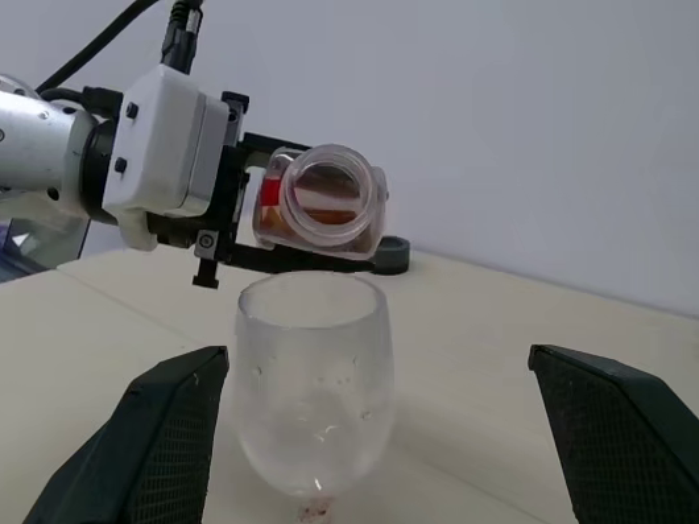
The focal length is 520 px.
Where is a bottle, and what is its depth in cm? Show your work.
Position in the image: (323, 196)
Edge pixels: (260, 189), (384, 207)
Size in pixels = √((384 - 260)² + (207 - 189)²) = 125 px
True size ≈ 4.9 cm
Distance = focal length × true size / size in pixels = 520 × 4.9 / 125 = 20.4 cm
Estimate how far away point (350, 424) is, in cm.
21.1
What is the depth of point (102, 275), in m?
0.691
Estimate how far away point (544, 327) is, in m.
0.544
